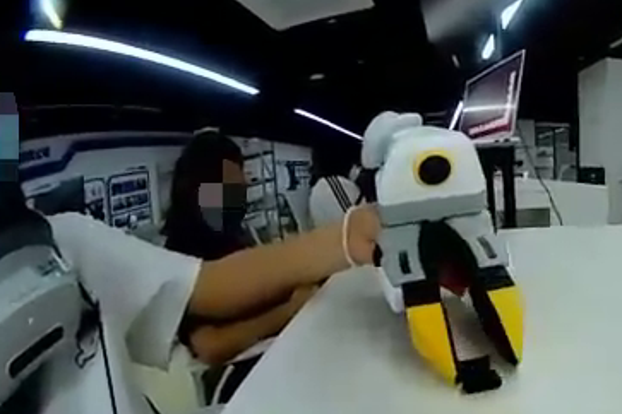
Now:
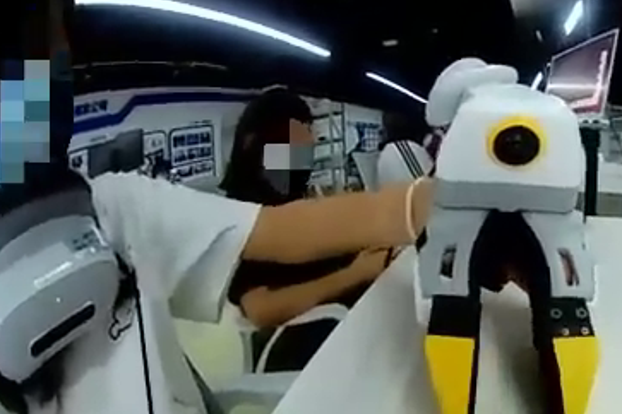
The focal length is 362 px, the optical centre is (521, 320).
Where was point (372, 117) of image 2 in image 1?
[301, 154]
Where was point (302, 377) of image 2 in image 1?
[249, 377]
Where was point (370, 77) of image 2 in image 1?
[298, 114]
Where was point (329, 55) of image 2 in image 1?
[258, 93]
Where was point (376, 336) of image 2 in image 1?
[309, 340]
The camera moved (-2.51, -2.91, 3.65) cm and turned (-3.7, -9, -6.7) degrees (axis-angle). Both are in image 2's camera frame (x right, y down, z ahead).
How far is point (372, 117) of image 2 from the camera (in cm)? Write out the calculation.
In image 1: (301, 154)
Lens distortion: too large to triangulate
Depth ≈ 525.9 cm
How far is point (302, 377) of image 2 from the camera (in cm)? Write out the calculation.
In image 1: (249, 377)
Lens distortion: too large to triangulate
Depth ≈ 19.1 cm
